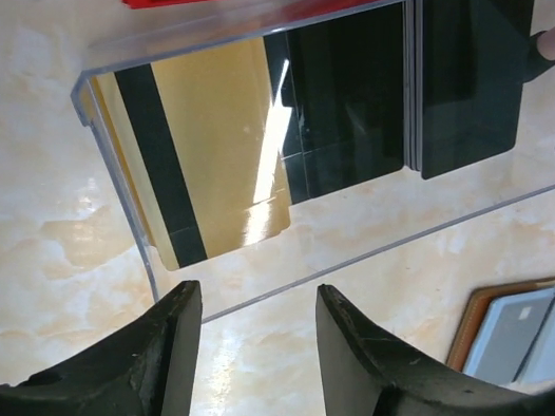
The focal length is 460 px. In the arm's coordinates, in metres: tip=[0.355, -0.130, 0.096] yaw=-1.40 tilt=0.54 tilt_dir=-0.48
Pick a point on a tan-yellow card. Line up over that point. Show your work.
Tan-yellow card: pixel (223, 144)
Spot straight below the gripper: (213, 232)
Error right in the image ≈ 0.004 m
Error up in the image ≈ 0.038 m
Image right, in the arm's axes = (cos(yaw), sin(yaw)) = (cos(-1.40), sin(-1.40)) = (0.170, -0.985)
Image up, in the arm's axes = (-sin(yaw), cos(yaw)) = (0.985, 0.170)
Move = error right · image right + error up · image up = 0.004 · (0.170, -0.985) + 0.038 · (0.985, 0.170) = (0.038, 0.003) m
New position = tip + move = (0.355, -0.130) + (0.038, 0.003) = (0.393, -0.127) m
Distance to move = √(0.038² + 0.003²) = 0.038 m
Lined up already (within 0.02 m)? 0.038 ≥ 0.02, so no
